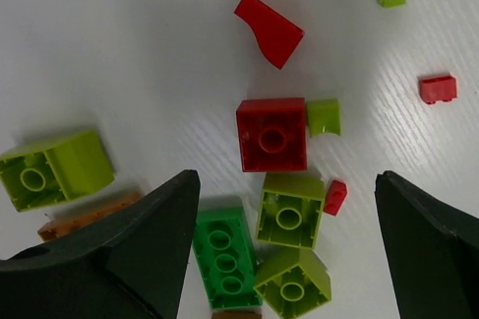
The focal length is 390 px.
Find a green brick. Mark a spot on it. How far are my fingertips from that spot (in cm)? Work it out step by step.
Where the fingertips would meet: at (286, 178), depth ≈ 14.9 cm
Green brick: at (48, 171), depth ≈ 20.0 cm
Ahead = object depth - fingertip depth = 20.0 - 14.9 = 5.1 cm
Right of the fingertips ≈ -12.5 cm
Down from the fingertips ≈ 0.5 cm
Distance = √(ahead² + right² + down²) = √(5.1² + (-12.5)² + 0.5²) = 13.5 cm
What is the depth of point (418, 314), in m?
0.101
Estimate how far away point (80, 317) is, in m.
0.065
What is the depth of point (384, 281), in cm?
23.4
